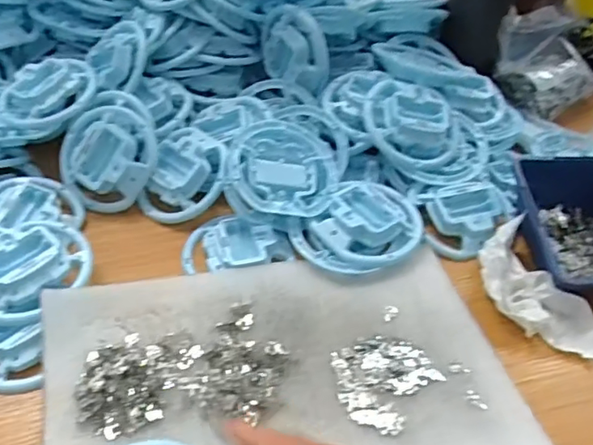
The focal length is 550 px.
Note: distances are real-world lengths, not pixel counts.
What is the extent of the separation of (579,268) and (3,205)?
51.3cm

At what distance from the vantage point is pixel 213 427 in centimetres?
37.9

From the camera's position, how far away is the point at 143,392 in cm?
39.2

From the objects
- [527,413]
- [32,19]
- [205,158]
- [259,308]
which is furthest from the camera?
[32,19]

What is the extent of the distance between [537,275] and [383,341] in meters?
0.151

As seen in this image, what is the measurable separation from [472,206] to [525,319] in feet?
0.455

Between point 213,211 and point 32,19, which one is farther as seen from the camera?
point 32,19

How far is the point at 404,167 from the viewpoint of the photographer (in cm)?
54.6

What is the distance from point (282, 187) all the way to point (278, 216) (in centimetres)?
2.9

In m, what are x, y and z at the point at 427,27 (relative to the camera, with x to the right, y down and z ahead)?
(0.154, -0.231, 0.662)

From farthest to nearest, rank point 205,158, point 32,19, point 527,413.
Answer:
point 32,19 → point 205,158 → point 527,413

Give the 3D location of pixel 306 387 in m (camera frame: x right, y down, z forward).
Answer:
(0.007, 0.122, 0.408)

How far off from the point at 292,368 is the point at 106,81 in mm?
360

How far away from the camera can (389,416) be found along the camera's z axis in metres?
0.392

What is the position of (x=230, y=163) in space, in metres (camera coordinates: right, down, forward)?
(-0.060, -0.053, 0.499)

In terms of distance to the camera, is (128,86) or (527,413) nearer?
(527,413)

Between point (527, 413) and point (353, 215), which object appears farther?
point (353, 215)

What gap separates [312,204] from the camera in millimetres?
512

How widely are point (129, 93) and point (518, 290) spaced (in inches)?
16.43

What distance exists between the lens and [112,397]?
15.12 inches

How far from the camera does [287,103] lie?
604mm

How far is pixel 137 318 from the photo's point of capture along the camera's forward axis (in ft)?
1.458

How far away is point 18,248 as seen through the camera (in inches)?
17.59
